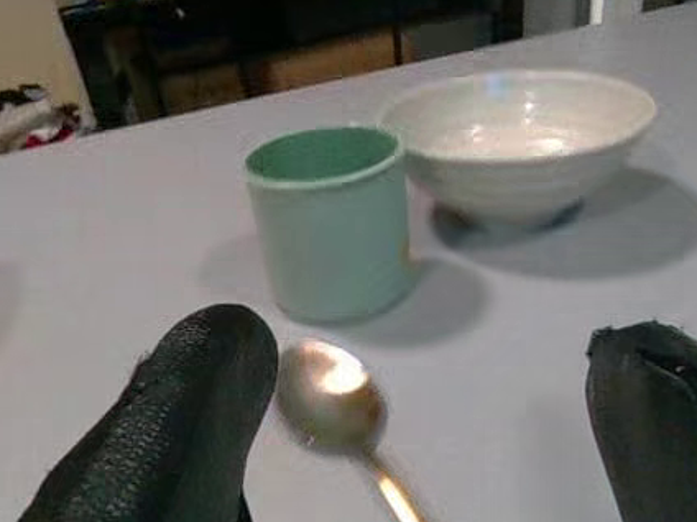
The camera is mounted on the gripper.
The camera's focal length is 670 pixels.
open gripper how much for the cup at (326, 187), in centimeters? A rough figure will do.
Approx. 7cm
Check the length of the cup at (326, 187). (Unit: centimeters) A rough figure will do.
Approx. 10cm
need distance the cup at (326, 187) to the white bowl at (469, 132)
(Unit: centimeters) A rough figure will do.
Approx. 20cm
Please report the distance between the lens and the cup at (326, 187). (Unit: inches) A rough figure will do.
Approx. 11in
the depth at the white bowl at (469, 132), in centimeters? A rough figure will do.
Approx. 45cm
